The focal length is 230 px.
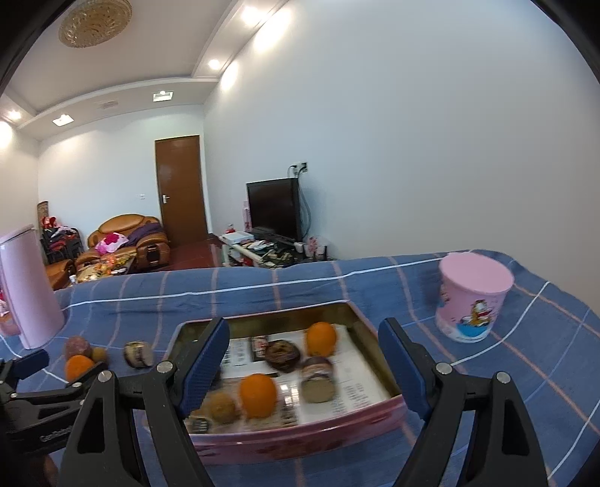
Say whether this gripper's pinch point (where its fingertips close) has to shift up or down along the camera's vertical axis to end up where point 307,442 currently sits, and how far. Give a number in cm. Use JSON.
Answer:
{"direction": "down", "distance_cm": 8.8}

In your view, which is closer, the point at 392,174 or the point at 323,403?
the point at 323,403

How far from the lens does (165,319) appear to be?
11.02 inches

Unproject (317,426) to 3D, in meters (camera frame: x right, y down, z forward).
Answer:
(0.009, 0.105, 0.115)

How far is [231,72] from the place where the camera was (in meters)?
2.273

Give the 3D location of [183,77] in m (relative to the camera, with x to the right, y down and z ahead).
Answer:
(-1.825, -2.765, 2.351)

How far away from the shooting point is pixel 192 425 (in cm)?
14.6

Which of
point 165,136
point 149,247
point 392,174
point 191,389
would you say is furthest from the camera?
point 165,136

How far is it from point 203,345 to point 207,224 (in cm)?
454.8

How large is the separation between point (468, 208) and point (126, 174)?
459.0cm

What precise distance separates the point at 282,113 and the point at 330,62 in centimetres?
65.1

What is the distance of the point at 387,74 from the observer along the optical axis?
0.846 meters

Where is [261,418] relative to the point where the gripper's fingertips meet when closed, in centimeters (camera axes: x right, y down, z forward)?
(-3.7, 10.2, 3.2)

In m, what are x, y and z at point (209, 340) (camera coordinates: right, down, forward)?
(-0.040, 0.036, 0.090)

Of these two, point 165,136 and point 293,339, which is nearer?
point 293,339

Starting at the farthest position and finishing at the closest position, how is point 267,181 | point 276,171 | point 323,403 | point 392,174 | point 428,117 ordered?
point 276,171 > point 267,181 > point 392,174 > point 428,117 > point 323,403

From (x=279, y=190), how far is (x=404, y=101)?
106.5 cm

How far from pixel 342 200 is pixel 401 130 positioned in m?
0.567

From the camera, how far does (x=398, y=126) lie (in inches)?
36.28

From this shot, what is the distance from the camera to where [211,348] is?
8.8cm

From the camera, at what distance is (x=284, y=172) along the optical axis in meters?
1.805

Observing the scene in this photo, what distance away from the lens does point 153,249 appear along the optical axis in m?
2.718

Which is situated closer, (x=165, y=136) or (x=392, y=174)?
(x=392, y=174)

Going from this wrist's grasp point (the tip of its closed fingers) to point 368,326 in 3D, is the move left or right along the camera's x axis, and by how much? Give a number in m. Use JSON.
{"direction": "right", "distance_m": 0.062}

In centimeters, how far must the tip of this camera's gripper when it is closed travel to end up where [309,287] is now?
17.8

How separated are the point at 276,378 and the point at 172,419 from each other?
0.586 ft

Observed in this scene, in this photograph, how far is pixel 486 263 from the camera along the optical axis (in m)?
0.230
